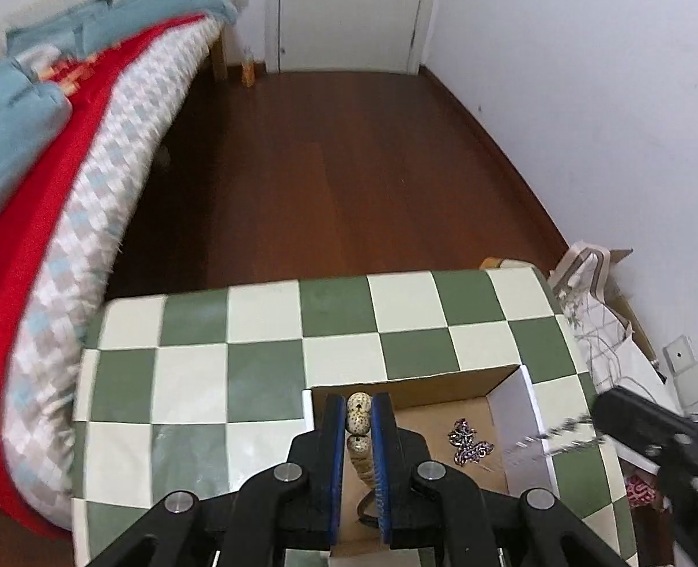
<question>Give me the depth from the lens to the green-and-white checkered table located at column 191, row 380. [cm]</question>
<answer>30.3</answer>
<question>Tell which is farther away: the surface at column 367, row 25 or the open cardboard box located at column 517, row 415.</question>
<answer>surface at column 367, row 25</answer>
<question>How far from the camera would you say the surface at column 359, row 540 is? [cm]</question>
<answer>23.2</answer>
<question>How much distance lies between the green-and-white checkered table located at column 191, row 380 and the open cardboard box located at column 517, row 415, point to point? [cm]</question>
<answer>29.8</answer>
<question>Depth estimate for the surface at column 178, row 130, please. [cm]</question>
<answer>137.8</answer>
